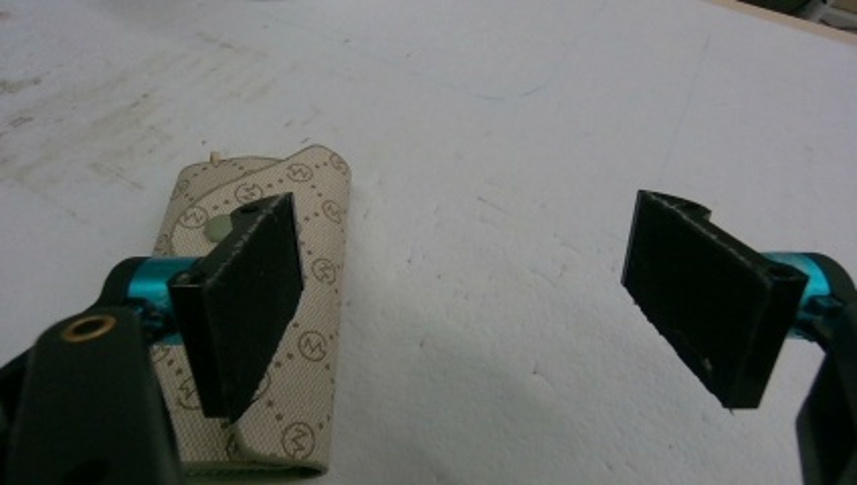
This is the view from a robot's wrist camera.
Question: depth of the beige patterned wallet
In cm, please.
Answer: I'd estimate 10.2 cm.

